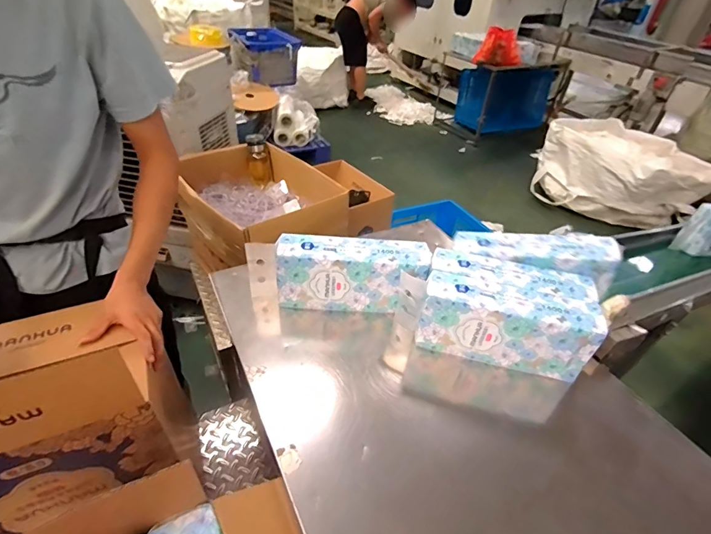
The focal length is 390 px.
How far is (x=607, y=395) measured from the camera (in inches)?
34.12

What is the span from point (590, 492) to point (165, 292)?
1870mm

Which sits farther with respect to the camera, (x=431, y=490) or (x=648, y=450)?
(x=648, y=450)

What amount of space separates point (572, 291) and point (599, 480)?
35.4 centimetres

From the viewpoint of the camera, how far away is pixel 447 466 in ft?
2.193

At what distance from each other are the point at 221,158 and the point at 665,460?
4.974 ft

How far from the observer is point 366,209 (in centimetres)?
142.1

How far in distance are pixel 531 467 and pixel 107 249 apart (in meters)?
0.893

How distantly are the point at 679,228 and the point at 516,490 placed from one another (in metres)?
1.203

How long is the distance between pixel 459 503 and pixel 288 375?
0.394 m

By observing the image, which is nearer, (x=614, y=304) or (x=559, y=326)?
(x=559, y=326)

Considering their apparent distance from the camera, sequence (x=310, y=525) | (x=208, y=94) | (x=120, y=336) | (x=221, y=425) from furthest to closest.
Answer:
1. (x=208, y=94)
2. (x=221, y=425)
3. (x=120, y=336)
4. (x=310, y=525)

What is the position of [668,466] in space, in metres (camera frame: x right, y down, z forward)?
(0.604, 0.387, 0.744)

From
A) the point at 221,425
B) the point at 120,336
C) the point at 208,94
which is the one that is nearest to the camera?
the point at 120,336

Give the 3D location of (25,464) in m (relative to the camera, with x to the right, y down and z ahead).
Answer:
(-0.461, 0.276, 0.527)

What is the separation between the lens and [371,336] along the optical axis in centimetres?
98.6

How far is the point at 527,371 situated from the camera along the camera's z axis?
83.4cm

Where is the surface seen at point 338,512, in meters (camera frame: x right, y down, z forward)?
(-0.028, 0.396, 0.613)

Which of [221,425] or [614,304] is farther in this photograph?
[221,425]

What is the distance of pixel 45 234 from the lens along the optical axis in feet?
2.173

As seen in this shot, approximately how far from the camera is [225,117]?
1.613m

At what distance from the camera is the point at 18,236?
64.2 centimetres

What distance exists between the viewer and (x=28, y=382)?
460 mm
